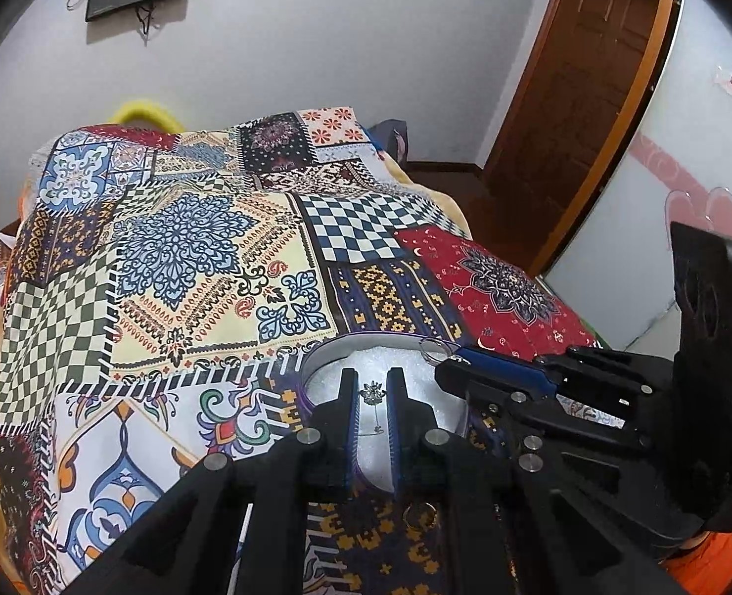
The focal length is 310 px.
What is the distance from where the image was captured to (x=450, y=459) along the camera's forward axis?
0.221ft

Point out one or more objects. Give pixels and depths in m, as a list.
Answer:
- small pendant [373, 392]: 0.166 m

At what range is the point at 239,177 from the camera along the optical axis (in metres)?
0.448

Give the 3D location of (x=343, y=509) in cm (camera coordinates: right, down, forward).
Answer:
(-1.3, 11.5, 13.7)

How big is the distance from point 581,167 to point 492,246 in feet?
2.395

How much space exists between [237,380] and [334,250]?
0.440 ft

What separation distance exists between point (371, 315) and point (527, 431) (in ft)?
0.493

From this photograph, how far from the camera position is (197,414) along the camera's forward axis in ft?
0.500

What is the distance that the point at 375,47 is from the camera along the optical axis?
1.043m

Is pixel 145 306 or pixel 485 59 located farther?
pixel 485 59

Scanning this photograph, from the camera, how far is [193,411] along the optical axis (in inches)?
6.01

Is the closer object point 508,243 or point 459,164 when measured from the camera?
point 508,243

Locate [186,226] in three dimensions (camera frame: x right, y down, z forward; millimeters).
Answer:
(-155, -61, 224)

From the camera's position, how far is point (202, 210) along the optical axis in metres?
0.242

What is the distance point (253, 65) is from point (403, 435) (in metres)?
1.347

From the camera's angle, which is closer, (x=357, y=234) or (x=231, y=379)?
(x=231, y=379)

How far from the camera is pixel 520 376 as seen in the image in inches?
5.13

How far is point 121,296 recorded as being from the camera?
0.178 m
